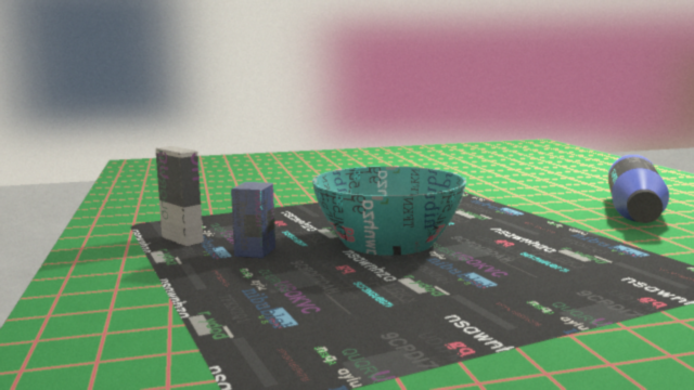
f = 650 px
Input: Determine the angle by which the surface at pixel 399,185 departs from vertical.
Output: 21°
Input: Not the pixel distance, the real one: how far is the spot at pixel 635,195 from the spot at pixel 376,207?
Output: 25.8 cm
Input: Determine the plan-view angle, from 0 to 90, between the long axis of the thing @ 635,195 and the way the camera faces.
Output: 19°
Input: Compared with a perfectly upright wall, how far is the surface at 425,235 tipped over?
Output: 32°
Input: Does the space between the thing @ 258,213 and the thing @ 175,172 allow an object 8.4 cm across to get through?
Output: no
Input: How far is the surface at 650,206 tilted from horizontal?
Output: 90°
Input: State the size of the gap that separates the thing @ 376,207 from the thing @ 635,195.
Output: 16.0 cm
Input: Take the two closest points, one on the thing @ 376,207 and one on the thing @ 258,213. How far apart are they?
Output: 3.5 cm
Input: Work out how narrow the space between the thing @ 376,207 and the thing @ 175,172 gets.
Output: 10.1 cm
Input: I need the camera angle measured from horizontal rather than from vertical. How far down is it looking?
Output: 13°
